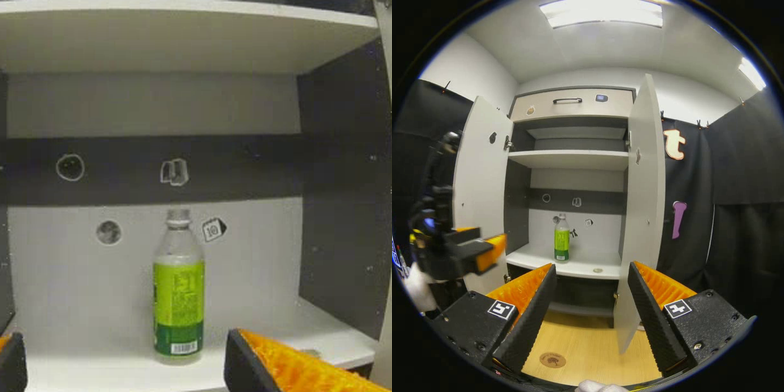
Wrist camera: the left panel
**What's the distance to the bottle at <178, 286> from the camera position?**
45.9 cm or so.

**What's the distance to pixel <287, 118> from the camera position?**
67.7 cm or so.

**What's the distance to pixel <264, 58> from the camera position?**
55.6 cm or so.

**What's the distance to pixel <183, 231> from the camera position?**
47.8 cm or so.

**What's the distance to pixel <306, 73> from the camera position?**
64.2 cm or so.

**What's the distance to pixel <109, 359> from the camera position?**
48.1 cm or so.

